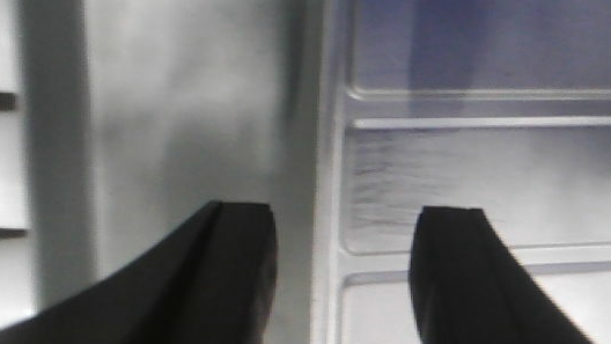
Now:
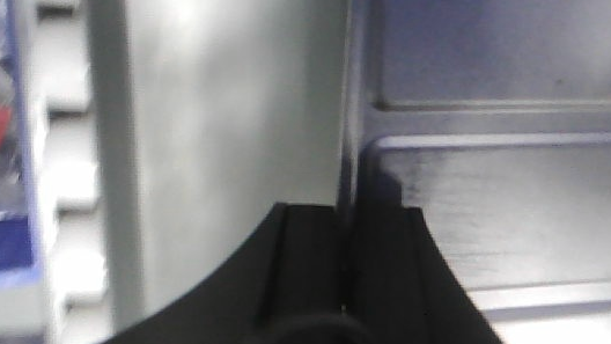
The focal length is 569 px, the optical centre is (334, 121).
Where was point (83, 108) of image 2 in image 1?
[10, 92]
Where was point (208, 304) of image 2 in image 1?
on the gripper
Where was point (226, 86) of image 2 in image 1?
[212, 66]
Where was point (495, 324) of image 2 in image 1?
out of view
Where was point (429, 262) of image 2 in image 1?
on the gripper
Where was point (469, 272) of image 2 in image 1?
out of view
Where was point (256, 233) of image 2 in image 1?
on the gripper
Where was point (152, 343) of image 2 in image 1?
on the gripper
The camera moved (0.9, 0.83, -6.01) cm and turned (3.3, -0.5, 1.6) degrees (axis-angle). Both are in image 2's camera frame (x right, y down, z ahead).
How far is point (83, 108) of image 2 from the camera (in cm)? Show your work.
Match in image 1: (10, 92)
Lens distortion: small
Corrected for the turn = (10, 92) rotated by (-3.3, 0.5, -1.6) degrees = (17, 134)
Shift in x = 17 - 83 = -66 px
Pixels from centre = 17 - 334 = -317 px
Depth = (focal length * move right - pixels from centre * move ahead) / shift = (569 * 0.9 - (-317) * (-6.01)) / (-66) = (512.1 - 1905.17) / (-66) = -1393.07 / (-66) = 21.1 cm
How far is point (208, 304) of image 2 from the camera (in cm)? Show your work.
Match in image 1: it moves with the camera, so can't triangulate
Estimated depth ≈ 7.7 cm
